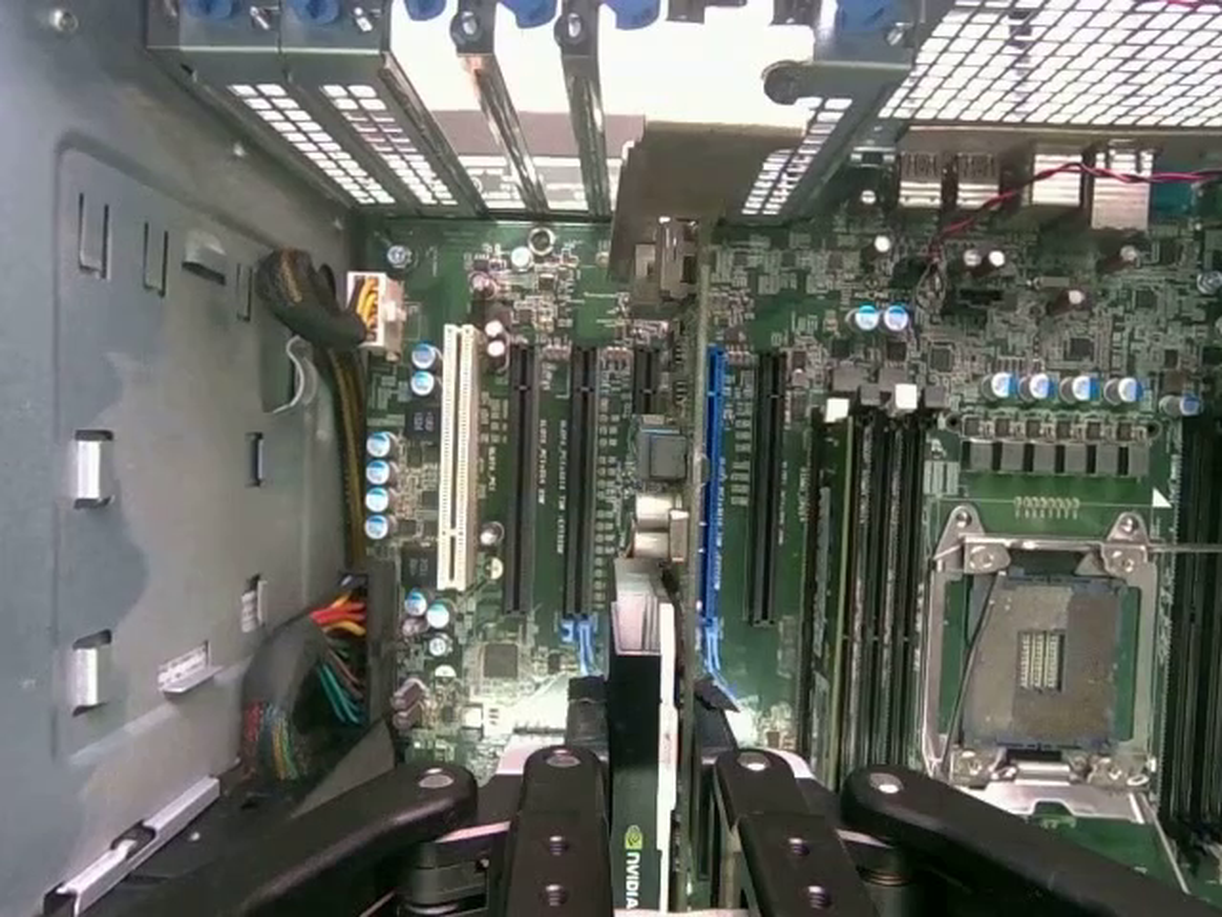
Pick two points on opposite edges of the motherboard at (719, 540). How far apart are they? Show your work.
Physical size ≈ 26.1 cm
Endpoints: (370, 537), (1174, 546)
Size in the image = √((1174 - 370)² + (546 - 537)²) = 804 px
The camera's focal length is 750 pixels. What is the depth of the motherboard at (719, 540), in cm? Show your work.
Distance = focal length × physical size / size in the image = 750 × 26.1 / 804 = 24.3 cm
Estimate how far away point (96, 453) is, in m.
0.14
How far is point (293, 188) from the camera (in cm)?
21.0
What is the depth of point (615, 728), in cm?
12.6
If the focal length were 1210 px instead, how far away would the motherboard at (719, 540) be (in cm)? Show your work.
Distance = focal length × physical size / size in the image = 1210 × 26.1 / 804 = 39.3 cm
